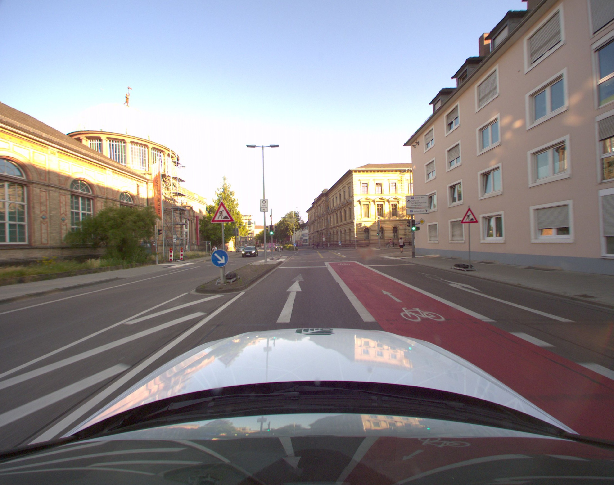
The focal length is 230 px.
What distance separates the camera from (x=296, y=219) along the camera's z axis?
5675cm

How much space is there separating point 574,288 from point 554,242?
15.5 ft

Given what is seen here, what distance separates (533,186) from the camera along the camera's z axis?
10778mm

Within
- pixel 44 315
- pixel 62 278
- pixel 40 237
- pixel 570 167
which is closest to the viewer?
pixel 44 315

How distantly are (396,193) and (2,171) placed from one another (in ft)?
169

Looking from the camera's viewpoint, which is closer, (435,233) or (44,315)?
(44,315)

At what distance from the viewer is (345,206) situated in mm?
53283

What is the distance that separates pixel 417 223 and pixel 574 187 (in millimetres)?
13403

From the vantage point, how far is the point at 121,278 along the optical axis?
12.9 meters

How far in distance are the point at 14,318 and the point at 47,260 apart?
16.7 metres

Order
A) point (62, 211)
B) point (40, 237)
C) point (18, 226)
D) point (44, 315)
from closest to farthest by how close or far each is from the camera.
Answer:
point (44, 315) → point (18, 226) → point (40, 237) → point (62, 211)

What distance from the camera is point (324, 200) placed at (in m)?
70.7

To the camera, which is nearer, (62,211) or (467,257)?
(467,257)

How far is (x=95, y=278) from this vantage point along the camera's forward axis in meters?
12.3

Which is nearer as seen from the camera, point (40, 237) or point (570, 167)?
point (570, 167)

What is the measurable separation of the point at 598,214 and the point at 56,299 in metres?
19.5

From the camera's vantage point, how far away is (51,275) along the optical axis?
1229 cm

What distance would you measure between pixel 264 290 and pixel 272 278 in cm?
242

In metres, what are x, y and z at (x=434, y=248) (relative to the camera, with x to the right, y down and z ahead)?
(10.53, 0.62, 19.69)

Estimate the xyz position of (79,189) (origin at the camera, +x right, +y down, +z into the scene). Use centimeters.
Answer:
(-2058, -452, 2038)

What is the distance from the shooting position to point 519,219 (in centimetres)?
1159

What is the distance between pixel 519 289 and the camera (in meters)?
7.06

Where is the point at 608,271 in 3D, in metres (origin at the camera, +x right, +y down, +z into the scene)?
(10.59, 1.08, 8.19)
